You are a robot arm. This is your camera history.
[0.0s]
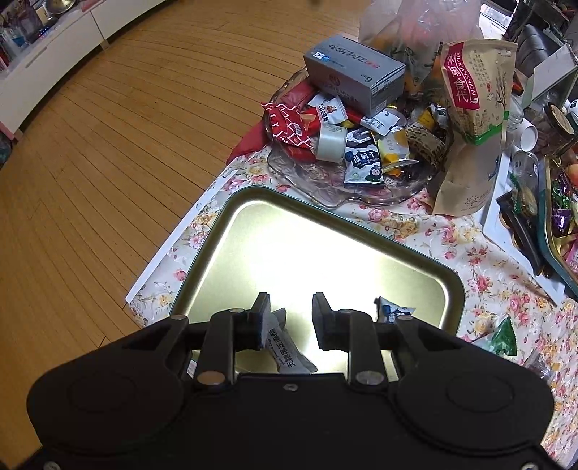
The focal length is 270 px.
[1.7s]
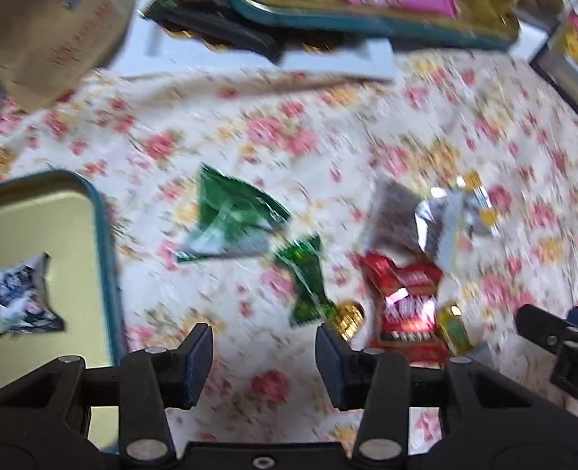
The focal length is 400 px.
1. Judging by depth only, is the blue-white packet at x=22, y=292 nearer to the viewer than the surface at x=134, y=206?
yes
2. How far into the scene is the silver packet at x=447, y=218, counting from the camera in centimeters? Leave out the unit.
24.3
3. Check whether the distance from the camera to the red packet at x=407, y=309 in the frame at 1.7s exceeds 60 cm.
no
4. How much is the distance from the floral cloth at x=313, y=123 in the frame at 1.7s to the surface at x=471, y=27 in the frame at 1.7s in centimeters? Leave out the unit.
18.0
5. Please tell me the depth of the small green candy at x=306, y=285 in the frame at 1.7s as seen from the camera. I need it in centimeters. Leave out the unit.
24.5
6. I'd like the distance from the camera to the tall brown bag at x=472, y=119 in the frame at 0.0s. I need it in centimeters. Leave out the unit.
20.6
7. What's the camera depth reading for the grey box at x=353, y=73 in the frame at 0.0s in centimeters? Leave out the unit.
27.5
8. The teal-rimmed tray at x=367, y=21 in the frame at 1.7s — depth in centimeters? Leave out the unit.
27.9
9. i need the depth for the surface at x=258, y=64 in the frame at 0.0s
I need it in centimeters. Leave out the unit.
82.9
